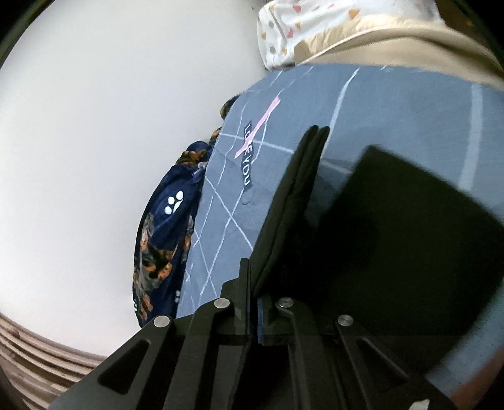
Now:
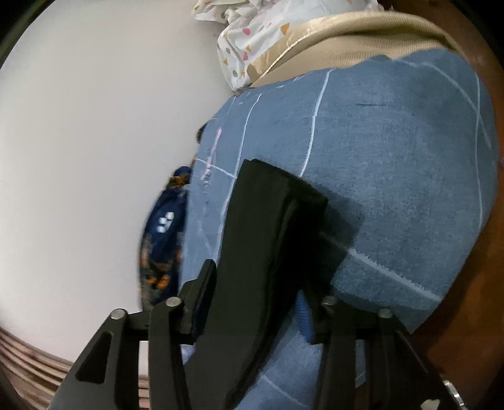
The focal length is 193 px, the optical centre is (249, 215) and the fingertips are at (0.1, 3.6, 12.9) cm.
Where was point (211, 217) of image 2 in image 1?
[258, 205]
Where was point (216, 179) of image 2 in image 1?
[266, 159]
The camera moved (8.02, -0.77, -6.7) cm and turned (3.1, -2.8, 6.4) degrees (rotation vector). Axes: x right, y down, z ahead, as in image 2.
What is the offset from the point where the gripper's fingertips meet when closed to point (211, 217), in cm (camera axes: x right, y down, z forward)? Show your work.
In image 1: (258, 205)
Lens distortion: small
Corrected for the turn = (258, 205) rotated by (-3.1, 2.8, -6.4) degrees = (267, 214)
Disparity in x = 267 - 211 = 56 px
Pixels from centre = 267 - 249 = 18 px
Depth = (focal length × move right - pixels from centre × move ahead) / disparity = (193 × 8.02 - 18 × (-6.7)) / 56 = (1547.86 - (-120.6)) / 56 = 1668.46 / 56 = 29.8 cm
Right of the camera ≈ -6.0 cm
Down from the camera ≈ 0.4 cm
From the fingertips = (right, down, depth) - fingertips = (-6.0, 0.4, 29.8) - (0.1, 3.6, 12.9) = (-6.1, -3.2, 16.9) cm
Between the fingers? no
